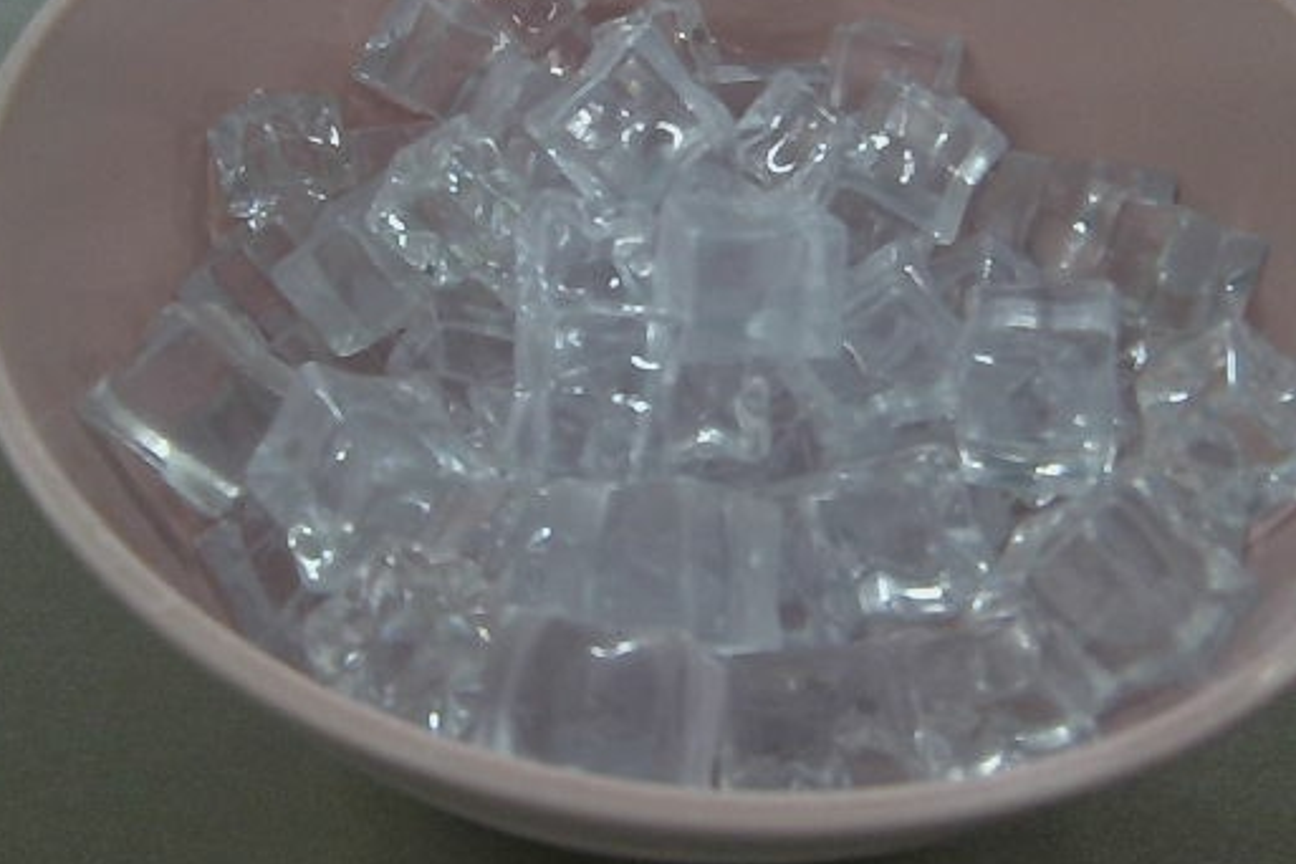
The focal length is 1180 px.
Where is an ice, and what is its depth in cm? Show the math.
Location: (1034, 423)
Edge pixels: (961, 392), (1117, 392)
Size in the image = 1117 - 961 = 156 px
Physical size: about 2.2 cm
Distance = focal length * physical size / size in the image = 1180 * 2.2 / 156 = 16.6 cm
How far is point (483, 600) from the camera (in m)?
0.145
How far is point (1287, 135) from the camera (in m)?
0.185
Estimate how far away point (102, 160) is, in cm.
18.4
